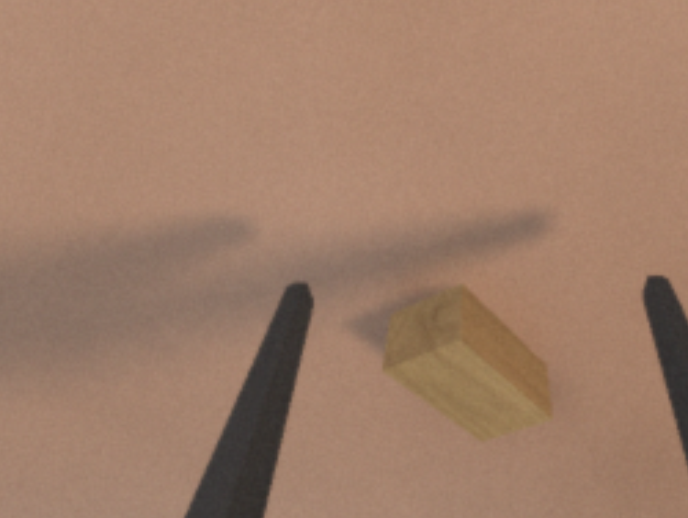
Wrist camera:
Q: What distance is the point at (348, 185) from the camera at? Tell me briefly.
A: Measured from the camera, the point at (348, 185) is 0.139 metres away.
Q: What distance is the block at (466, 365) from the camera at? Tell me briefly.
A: Measured from the camera, the block at (466, 365) is 0.154 metres away.
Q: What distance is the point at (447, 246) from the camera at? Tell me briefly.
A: Measured from the camera, the point at (447, 246) is 0.148 metres away.
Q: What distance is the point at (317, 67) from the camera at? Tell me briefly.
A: Measured from the camera, the point at (317, 67) is 0.115 metres away.
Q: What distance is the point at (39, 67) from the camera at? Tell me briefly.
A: Measured from the camera, the point at (39, 67) is 0.131 metres away.
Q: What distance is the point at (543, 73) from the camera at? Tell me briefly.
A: Measured from the camera, the point at (543, 73) is 0.104 metres away.
